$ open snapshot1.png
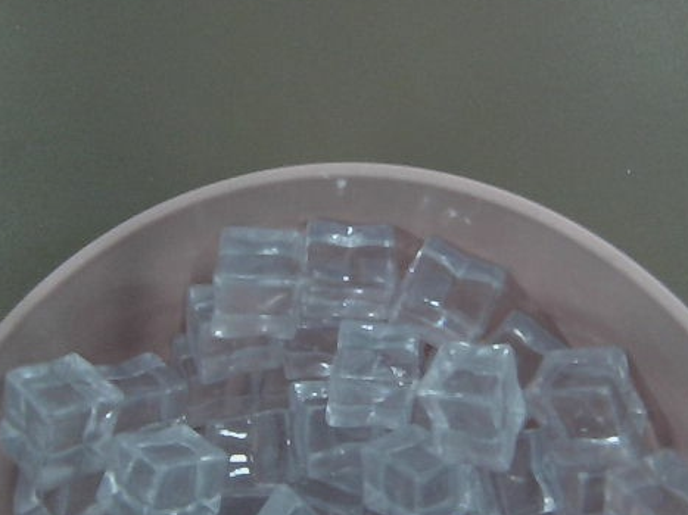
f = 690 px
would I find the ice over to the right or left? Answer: right
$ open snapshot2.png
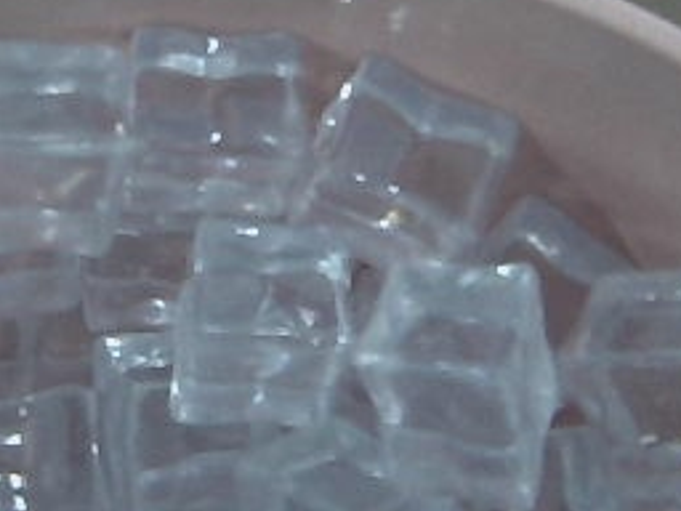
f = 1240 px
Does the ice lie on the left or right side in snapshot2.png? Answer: right
